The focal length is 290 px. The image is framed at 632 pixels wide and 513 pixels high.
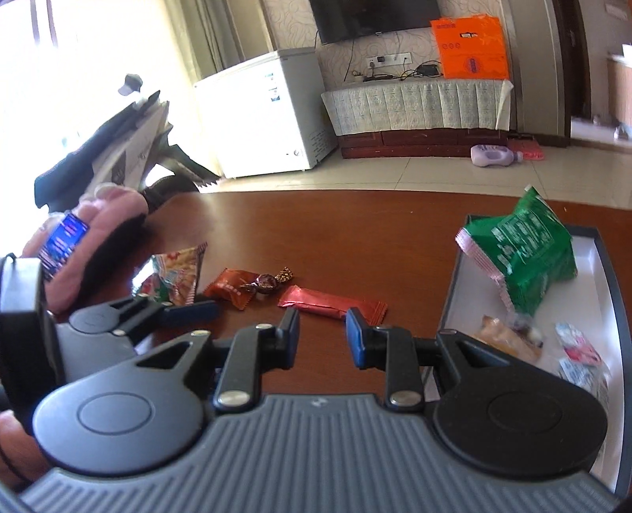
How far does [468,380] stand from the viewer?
0.200ft

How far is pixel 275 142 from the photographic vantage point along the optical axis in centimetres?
194.1

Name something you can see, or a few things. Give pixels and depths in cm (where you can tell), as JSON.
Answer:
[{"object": "wrapped candy", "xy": [267, 282], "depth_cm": 33.6}, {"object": "red snack bar", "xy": [332, 303], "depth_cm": 28.8}, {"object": "orange packet", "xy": [233, 291], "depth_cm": 33.3}, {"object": "green bag", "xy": [525, 257], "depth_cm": 19.4}, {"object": "green-and-red snack bag", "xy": [178, 276], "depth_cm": 32.6}, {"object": "grey tray", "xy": [593, 292]}]

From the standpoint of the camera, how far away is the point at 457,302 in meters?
0.249

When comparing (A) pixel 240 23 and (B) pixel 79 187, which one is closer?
(B) pixel 79 187

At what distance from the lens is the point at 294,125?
180.1 cm

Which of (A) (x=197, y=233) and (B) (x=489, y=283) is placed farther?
(A) (x=197, y=233)

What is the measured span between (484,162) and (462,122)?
281 mm

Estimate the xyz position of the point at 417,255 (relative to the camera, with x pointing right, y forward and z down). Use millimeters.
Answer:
(112, 333, 15)

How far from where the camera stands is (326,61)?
2008 mm

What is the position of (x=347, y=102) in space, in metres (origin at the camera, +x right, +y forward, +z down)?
(0.164, 1.774, -0.930)

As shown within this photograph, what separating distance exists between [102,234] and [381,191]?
56.7 cm

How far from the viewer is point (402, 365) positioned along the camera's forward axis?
0.233 ft

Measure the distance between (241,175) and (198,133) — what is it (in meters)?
0.530

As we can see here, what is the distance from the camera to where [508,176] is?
52.04 inches

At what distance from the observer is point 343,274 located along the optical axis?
13.34 inches

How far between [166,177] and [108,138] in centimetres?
47.6

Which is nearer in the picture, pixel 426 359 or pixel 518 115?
pixel 426 359
